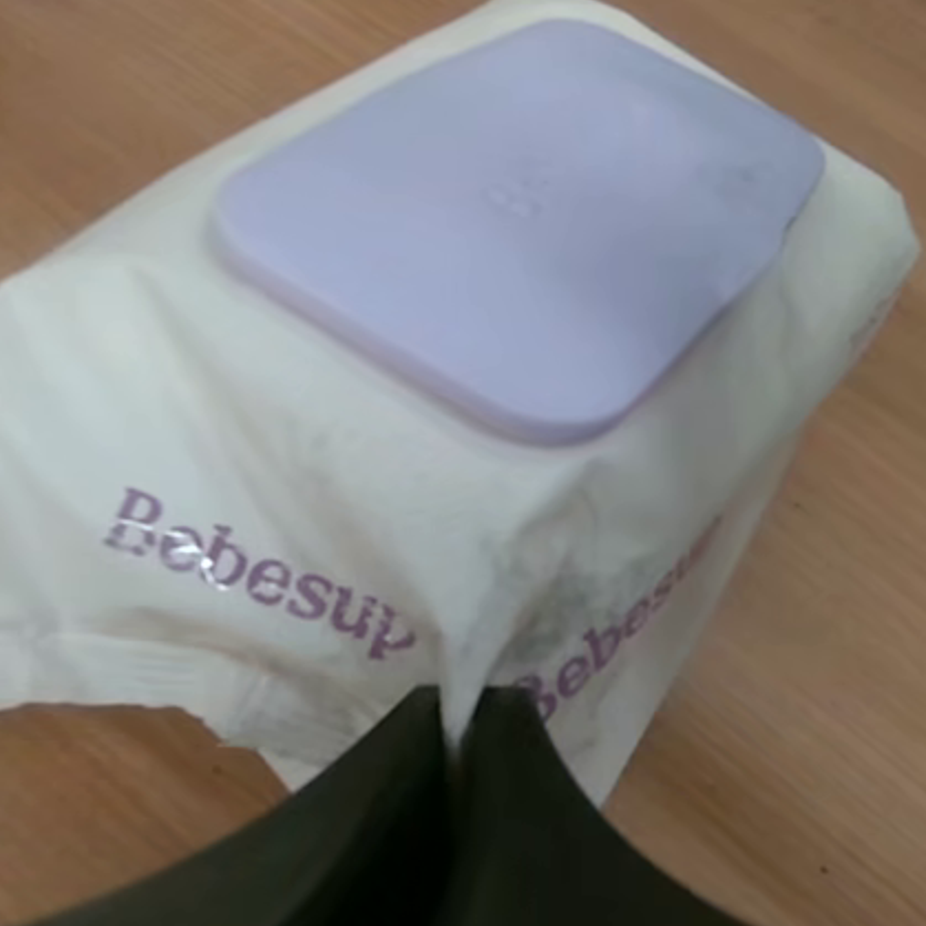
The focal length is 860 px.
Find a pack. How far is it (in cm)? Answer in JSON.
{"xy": [286, 478], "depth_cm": 11.9}
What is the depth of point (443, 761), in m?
0.104
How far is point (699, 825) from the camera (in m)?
0.180
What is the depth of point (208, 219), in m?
0.128
